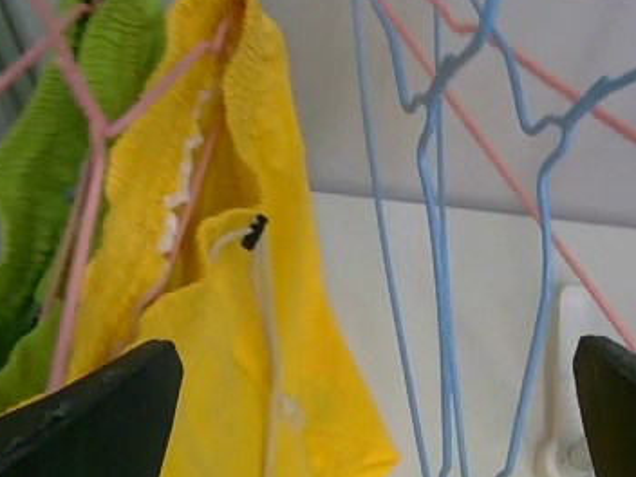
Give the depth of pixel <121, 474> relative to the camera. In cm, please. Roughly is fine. about 12 cm
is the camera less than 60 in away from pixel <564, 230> yes
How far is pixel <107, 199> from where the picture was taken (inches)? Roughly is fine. about 13 in
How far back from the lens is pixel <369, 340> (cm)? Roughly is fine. about 69 cm
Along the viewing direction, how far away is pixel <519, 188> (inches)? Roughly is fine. about 29 in
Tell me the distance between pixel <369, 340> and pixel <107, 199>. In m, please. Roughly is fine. about 0.40 m
